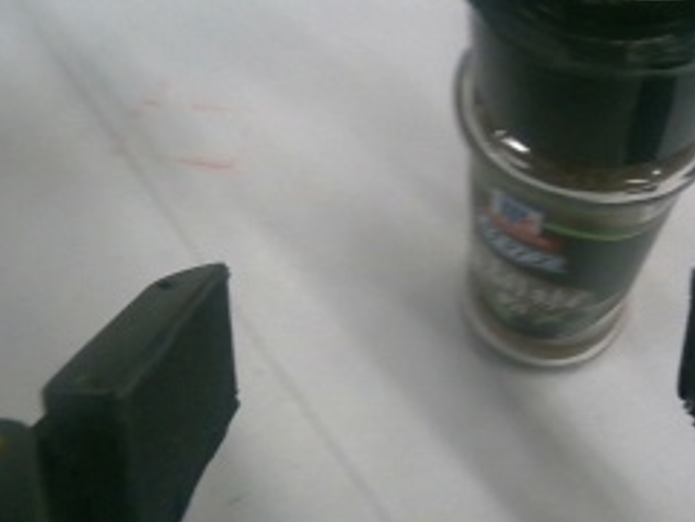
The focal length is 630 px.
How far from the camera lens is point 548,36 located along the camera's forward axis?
0.071 meters

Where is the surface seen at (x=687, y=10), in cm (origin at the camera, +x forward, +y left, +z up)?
(6.5, -3.7, 2.7)

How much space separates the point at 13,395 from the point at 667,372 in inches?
6.63

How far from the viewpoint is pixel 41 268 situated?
0.194 metres

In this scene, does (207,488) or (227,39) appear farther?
(227,39)

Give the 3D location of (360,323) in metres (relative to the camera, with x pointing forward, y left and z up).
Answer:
(0.167, -0.004, -0.016)

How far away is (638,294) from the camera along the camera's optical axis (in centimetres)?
15.7

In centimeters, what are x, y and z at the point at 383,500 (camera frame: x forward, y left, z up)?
(14.4, -0.9, -5.5)

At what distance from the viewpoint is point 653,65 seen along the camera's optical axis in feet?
0.221

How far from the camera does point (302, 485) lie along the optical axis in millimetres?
149

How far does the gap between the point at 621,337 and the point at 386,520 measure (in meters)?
0.072

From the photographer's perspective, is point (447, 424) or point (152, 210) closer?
point (447, 424)

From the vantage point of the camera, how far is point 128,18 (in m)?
0.245

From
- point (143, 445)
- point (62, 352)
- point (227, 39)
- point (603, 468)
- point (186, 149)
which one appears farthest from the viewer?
point (227, 39)

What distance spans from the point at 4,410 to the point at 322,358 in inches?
3.36

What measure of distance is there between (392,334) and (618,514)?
0.221 ft

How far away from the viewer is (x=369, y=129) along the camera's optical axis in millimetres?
200

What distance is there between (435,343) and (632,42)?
4.07 inches

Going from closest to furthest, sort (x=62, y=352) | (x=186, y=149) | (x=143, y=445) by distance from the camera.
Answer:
1. (x=143, y=445)
2. (x=62, y=352)
3. (x=186, y=149)

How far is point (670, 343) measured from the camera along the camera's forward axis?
149 mm

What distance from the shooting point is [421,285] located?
16.9 cm

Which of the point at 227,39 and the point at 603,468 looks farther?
the point at 227,39

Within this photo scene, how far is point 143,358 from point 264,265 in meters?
0.111
